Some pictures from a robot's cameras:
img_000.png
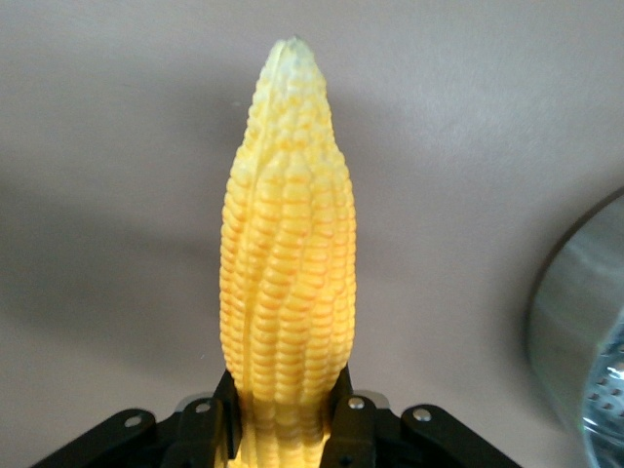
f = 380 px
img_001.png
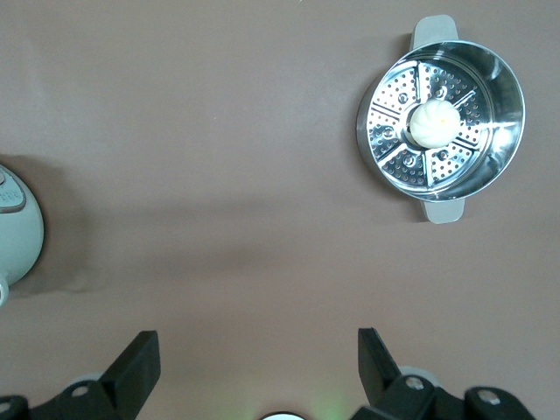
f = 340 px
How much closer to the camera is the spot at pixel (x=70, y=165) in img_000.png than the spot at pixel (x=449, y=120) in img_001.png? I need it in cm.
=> 24.6cm
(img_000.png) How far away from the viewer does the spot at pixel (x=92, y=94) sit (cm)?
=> 26.7cm
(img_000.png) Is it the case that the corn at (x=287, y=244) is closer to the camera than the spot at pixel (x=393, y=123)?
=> Yes
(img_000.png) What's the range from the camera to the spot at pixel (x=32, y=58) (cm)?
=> 26.3cm
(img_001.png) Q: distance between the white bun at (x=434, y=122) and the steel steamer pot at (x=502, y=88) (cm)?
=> 11.6cm
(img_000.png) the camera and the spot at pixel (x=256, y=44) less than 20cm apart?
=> No
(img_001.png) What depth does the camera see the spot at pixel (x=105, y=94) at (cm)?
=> 57.7cm
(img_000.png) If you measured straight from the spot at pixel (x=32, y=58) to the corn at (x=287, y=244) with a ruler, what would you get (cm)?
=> 27.9cm
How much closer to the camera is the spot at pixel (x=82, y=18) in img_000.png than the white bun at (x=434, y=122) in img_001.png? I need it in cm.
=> 28.7cm
